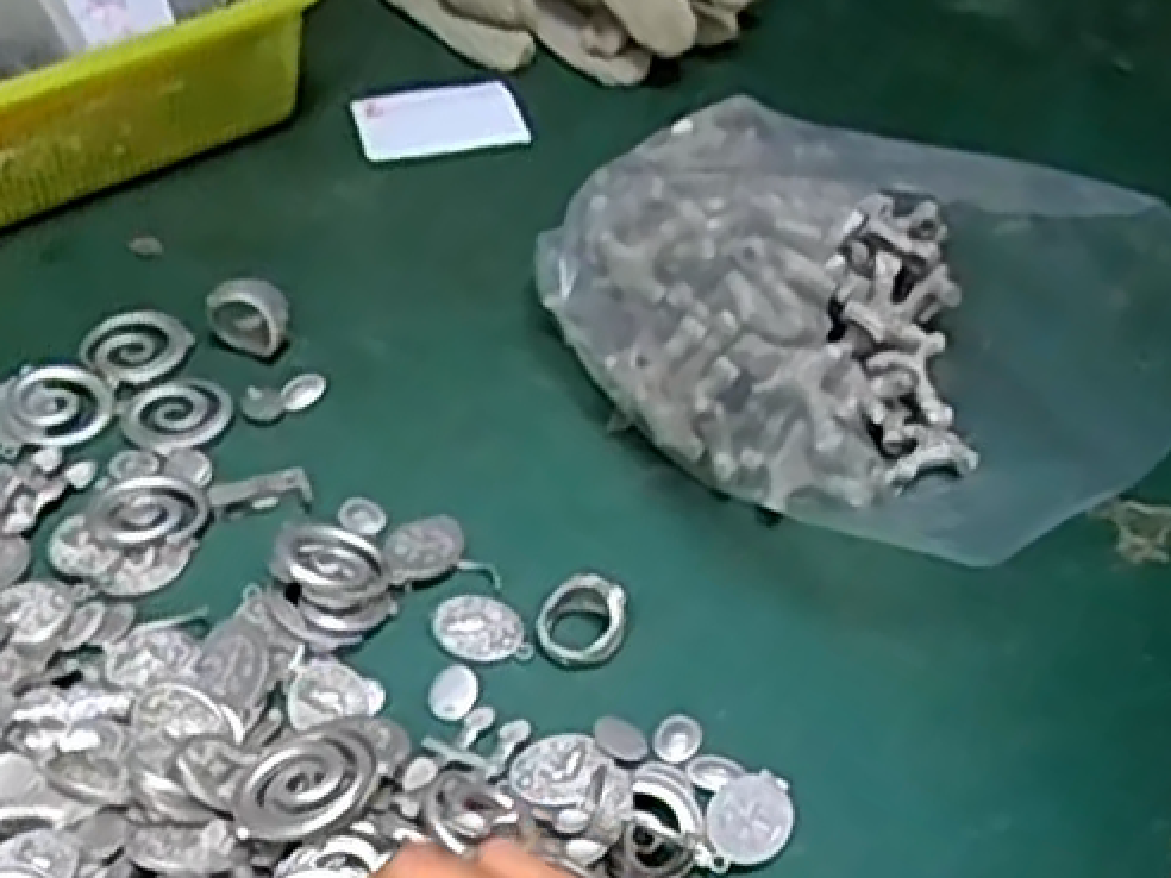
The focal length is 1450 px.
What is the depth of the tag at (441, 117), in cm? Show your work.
Edge pixels: (356, 133), (522, 109)
True size ≈ 7.8 cm
Size in pixels = √((522 − 356)² + (133 − 109)²) = 168 px
Distance from the camera = focal length × true size / size in pixels = 1450 × 7.8 / 168 = 67.3 cm
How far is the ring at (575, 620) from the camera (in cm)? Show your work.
Edge pixels: (531, 623), (629, 623)
True size ≈ 3.2 cm
Size in pixels = 629 − 531 = 98 px
Distance from the camera = focal length × true size / size in pixels = 1450 × 3.2 / 98 = 47.3 cm
